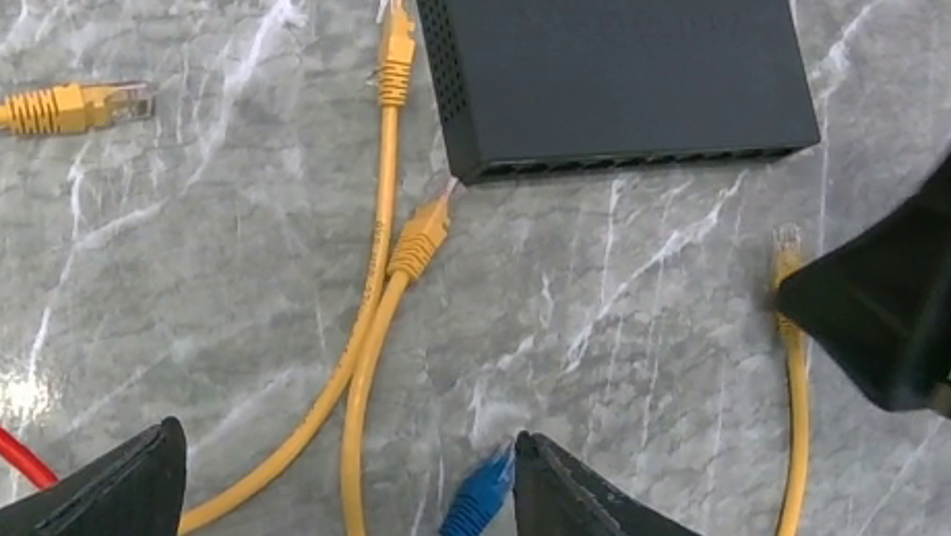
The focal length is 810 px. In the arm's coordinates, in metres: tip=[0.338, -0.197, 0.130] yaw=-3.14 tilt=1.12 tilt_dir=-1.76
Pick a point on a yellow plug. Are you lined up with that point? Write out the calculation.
Yellow plug: at (67, 108)
Spot straight below the gripper: (231, 474)
Offset right in the image: about -0.058 m
Offset up in the image: about 0.106 m
Image right, in the arm's axes = (cos(yaw), sin(yaw)) = (cos(-3.14), sin(-3.14)) = (-1.000, -0.002)
Image up, in the arm's axes = (-sin(yaw), cos(yaw)) = (0.002, -1.000)
Move = offset right * image right + offset up * image up = -0.058 * (-1.000, -0.002) + 0.106 * (0.002, -1.000) = (0.058, -0.106) m
New position = tip + move = (0.338, -0.197) + (0.058, -0.106) = (0.396, -0.303) m
Distance to move = sqrt(0.058^2 + (-0.106)^2) = 0.121 m
Lined up (within 0.02 m)? 0.121 >= 0.02, so no
